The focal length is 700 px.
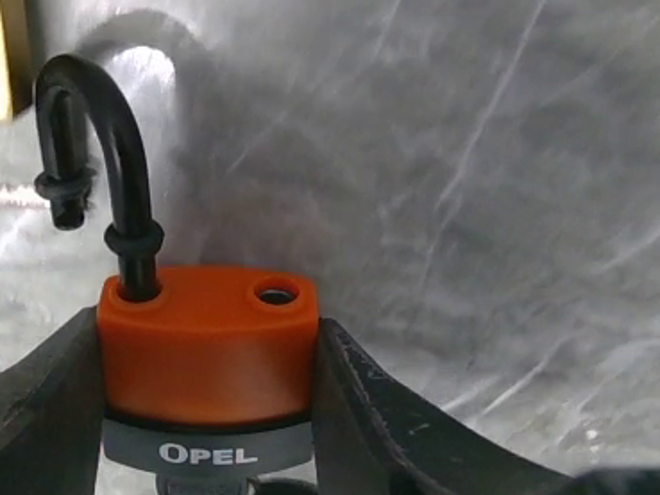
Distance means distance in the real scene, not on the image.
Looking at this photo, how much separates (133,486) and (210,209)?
94 mm

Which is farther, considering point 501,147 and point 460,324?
point 460,324

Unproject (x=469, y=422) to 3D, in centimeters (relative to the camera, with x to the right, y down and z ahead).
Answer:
(3.2, 4.1, 16.8)

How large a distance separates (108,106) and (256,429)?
0.067 metres

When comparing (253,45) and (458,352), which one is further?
(458,352)

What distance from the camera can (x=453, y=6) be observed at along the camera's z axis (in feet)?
0.396

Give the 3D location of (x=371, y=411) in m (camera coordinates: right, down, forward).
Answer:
(0.005, 0.022, 0.094)

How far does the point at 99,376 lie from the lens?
0.412 feet

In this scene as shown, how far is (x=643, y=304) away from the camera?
5.81 inches

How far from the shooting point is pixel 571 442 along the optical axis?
0.551 ft

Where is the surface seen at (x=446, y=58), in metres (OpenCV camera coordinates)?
(0.020, -0.033, 0.125)

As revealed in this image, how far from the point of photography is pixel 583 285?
0.147m

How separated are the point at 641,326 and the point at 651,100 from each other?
4.8 centimetres

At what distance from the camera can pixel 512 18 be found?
0.398ft

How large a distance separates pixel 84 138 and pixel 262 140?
0.036 metres

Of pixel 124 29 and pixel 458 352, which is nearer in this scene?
pixel 124 29

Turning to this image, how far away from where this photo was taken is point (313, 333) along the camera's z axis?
132 millimetres

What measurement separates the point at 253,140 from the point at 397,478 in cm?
8.2

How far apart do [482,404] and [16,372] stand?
0.343ft

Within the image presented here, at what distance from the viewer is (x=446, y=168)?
0.446 ft

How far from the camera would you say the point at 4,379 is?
0.099 metres
